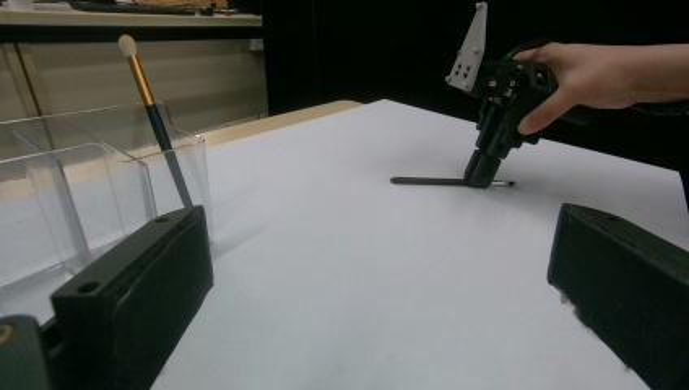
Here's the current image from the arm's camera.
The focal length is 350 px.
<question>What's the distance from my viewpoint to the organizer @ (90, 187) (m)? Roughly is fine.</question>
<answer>approximately 0.19m</answer>
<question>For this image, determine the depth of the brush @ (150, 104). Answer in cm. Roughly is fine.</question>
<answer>approximately 25cm</answer>
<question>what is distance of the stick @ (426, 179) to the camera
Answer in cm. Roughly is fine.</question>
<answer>approximately 41cm</answer>
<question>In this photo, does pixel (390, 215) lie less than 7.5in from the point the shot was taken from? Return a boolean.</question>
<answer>false</answer>
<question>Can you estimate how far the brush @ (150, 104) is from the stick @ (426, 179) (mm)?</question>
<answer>approximately 286mm</answer>
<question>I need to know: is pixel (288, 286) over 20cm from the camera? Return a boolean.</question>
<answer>true</answer>
